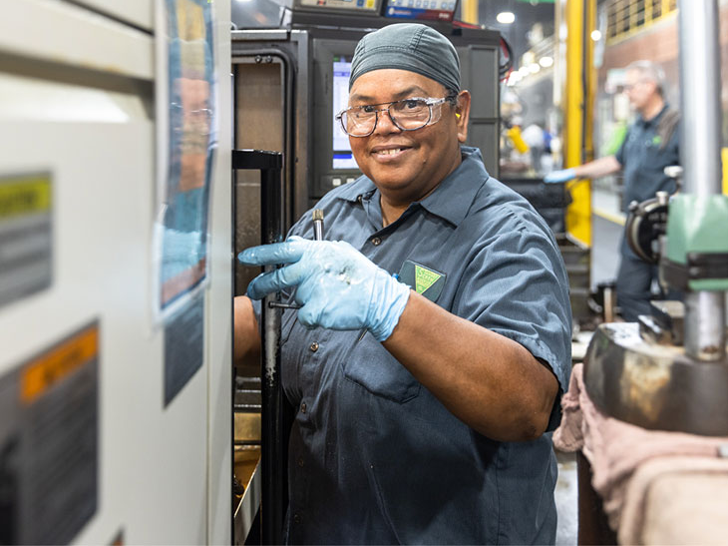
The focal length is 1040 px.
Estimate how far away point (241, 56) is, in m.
2.327
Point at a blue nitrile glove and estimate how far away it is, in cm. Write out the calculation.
Location: (330, 285)
Edges: (242, 252), (402, 311)
Size in the image = sqrt((402 - 242)^2 + (311 - 252)^2) = 171 px
Physical size ≈ 24.0 cm
Distance from the camera = focal length * physical size / size in the image = 1040 * 24.0 / 171 = 146.0 cm
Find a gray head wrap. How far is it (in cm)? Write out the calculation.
Location: (408, 54)
Edges: (355, 47), (459, 60)
Size in the image = sqrt((459 - 355)^2 + (60 - 47)^2) = 105 px
Physical size ≈ 17.0 cm
Distance from the camera = focal length * physical size / size in the image = 1040 * 17.0 / 105 = 168.4 cm
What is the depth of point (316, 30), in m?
2.402
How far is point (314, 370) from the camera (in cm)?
168.3
